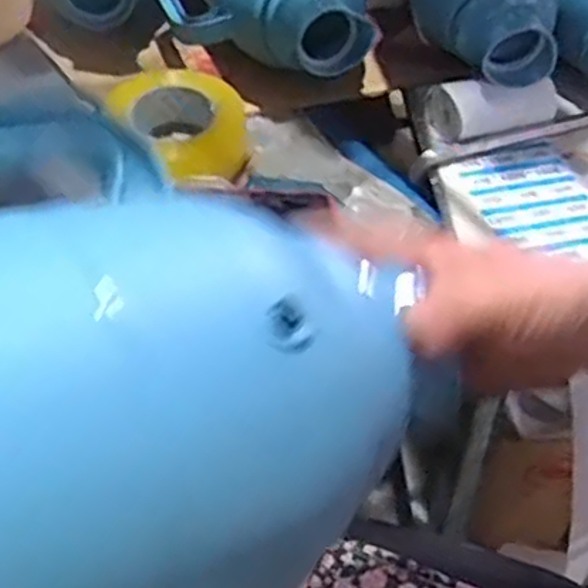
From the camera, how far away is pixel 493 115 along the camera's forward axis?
785 millimetres

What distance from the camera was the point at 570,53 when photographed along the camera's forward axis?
835mm

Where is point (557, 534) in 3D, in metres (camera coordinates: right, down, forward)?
(0.278, 0.253, 0.891)

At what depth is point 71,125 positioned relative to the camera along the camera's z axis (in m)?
0.330

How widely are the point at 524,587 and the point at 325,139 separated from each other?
459 millimetres

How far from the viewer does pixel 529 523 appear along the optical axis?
0.903m

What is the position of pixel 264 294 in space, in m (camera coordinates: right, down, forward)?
(-0.009, 0.000, 0.289)

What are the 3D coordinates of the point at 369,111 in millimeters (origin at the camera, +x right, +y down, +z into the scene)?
(79, -188, 862)

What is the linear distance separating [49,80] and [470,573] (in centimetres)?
43.8

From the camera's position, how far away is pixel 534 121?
0.811m

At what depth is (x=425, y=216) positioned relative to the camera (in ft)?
2.471

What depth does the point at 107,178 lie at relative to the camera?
0.328m

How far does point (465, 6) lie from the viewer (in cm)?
75.2

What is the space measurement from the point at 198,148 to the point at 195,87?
0.187 feet

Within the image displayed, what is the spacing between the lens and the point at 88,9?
864mm

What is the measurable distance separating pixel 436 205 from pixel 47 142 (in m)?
0.493
